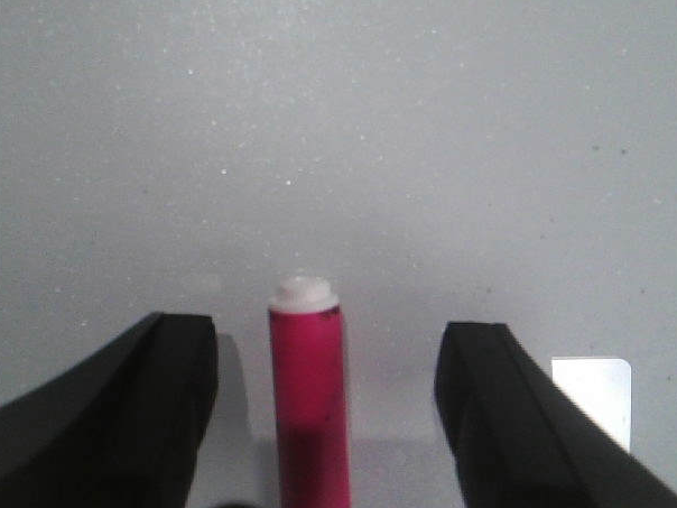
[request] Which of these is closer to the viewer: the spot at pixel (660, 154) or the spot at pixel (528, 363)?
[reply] spot at pixel (528, 363)
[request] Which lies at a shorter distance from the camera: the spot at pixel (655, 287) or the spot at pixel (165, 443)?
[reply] spot at pixel (165, 443)
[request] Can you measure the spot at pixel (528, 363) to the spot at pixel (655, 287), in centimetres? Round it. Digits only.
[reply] 5
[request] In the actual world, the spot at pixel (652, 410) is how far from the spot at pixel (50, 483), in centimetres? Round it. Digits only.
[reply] 12
